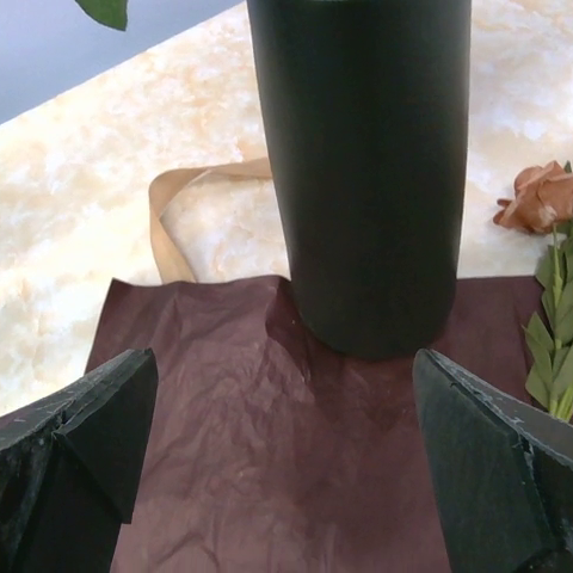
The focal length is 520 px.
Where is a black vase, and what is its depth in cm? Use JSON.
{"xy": [363, 60], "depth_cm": 15.6}
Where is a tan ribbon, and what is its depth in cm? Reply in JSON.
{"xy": [170, 184], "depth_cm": 39.7}
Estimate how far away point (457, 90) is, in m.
0.19
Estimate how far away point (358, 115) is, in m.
0.17
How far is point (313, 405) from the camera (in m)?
0.29
